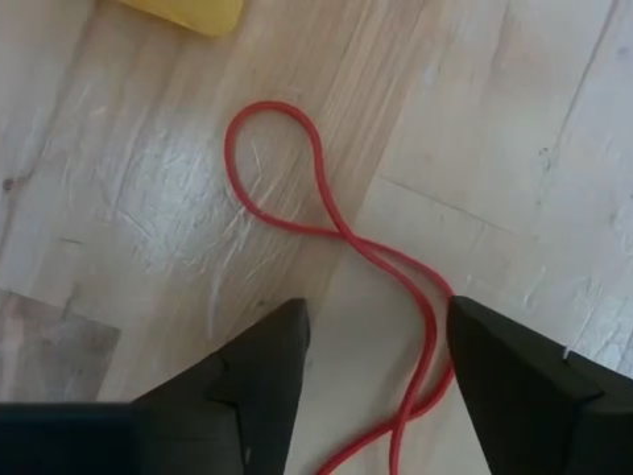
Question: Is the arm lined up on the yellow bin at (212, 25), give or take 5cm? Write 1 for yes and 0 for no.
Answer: 0

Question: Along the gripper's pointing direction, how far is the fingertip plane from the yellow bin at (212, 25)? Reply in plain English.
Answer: Measured along the approach axis, the fingertips are short of the yellow bin at (212, 25) by 0.7cm.

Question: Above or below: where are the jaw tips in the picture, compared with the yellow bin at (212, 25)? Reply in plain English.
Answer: In the picture, the jaw tips are below the yellow bin at (212, 25).

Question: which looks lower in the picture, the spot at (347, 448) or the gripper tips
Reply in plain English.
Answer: In the picture, the spot at (347, 448) appears lower than the gripper tips.

